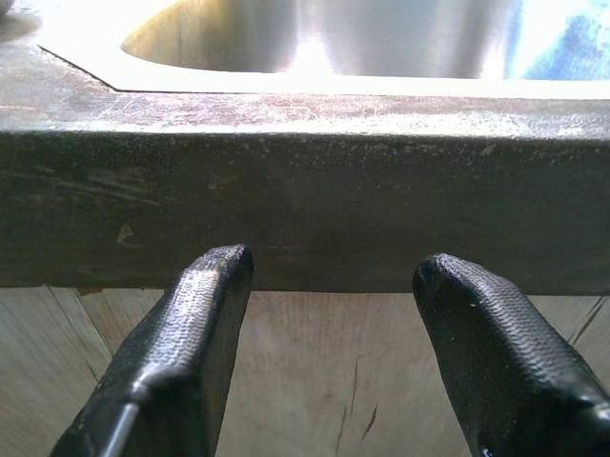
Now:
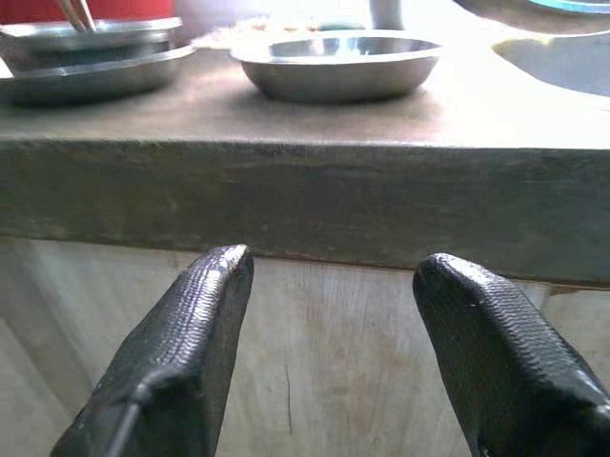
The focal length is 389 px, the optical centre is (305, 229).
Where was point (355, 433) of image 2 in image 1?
[39, 444]
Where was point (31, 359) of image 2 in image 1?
out of view
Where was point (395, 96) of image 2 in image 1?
out of view
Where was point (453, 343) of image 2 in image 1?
on the gripper
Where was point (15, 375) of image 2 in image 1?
out of view
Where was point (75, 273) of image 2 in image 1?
out of view
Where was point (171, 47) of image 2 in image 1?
out of view
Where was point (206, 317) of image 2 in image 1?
on the gripper
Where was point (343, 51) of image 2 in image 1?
out of view
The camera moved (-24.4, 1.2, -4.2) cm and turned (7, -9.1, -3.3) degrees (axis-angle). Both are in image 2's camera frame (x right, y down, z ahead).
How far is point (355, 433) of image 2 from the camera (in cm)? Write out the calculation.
In image 1: (39, 444)
Lens distortion: small
Corrected for the turn = (39, 444) rotated by (-7, 9.1, 3.3) degrees = (94, 472)
Parallax in x = 94 - 355 = -261 px
Pixels from centre = 94 - 305 = -211 px
Depth = (focal length * move right - pixels from centre * move ahead) / parallax = (389 * (-24.4) - (-211) * (-4.2)) / (-261) = (-9491.6 - 886.2) / (-261) = -10377.8 / (-261) = 39.8 cm
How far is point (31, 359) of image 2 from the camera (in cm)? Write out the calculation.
In image 1: out of view, so can't triangulate
Estimated depth: about 38.4 cm
